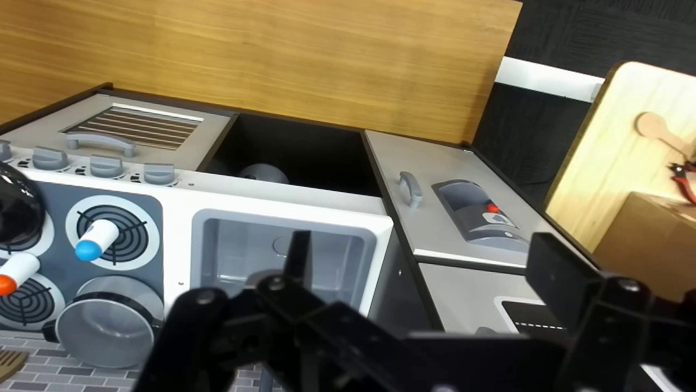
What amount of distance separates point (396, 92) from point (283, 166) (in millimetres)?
337

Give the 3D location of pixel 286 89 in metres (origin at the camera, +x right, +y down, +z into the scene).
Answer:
(-0.150, -0.265, 0.975)

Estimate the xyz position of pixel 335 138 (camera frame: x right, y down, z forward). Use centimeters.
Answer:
(-3.0, -14.4, 96.9)

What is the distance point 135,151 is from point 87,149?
65mm

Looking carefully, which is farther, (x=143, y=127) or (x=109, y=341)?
(x=143, y=127)

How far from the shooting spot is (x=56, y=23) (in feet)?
2.87

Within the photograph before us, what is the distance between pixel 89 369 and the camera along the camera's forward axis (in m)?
0.57

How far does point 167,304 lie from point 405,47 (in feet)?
2.46

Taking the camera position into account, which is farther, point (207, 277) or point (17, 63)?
point (17, 63)

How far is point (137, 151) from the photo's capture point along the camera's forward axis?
635 millimetres

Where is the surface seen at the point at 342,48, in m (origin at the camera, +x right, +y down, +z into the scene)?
(-0.013, -0.354, 0.943)

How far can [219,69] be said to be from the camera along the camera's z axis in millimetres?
943

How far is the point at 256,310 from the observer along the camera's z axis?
112mm

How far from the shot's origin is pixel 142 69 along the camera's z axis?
36.61 inches

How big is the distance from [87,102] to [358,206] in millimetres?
610

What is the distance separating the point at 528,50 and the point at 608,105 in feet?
2.32

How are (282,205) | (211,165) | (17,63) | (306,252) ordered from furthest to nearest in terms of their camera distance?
1. (17,63)
2. (211,165)
3. (282,205)
4. (306,252)

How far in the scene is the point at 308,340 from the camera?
9.3 cm

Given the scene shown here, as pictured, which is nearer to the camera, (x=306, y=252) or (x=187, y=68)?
(x=306, y=252)

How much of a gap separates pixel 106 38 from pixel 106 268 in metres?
0.61

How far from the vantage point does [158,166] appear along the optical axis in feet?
1.79

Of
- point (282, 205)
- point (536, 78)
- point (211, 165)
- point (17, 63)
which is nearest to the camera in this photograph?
point (282, 205)

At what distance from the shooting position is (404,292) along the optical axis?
1.598ft
